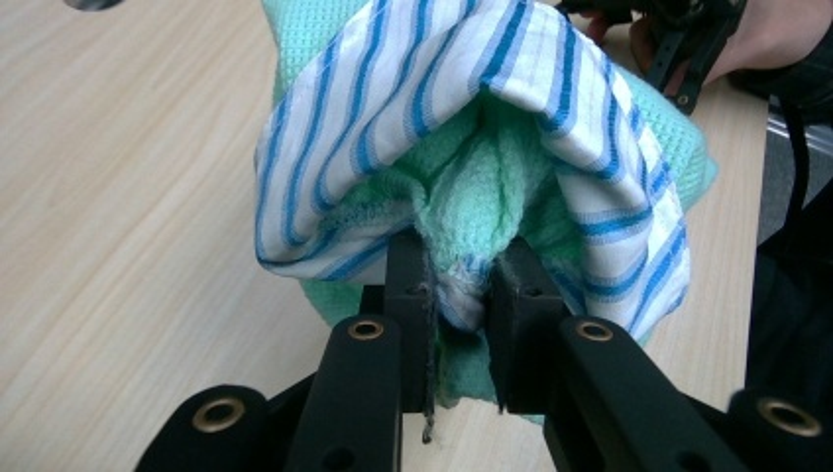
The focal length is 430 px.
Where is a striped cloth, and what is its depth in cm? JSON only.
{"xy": [476, 40], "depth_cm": 7.6}
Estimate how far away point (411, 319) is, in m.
0.077
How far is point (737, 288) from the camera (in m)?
0.275
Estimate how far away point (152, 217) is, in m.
0.253
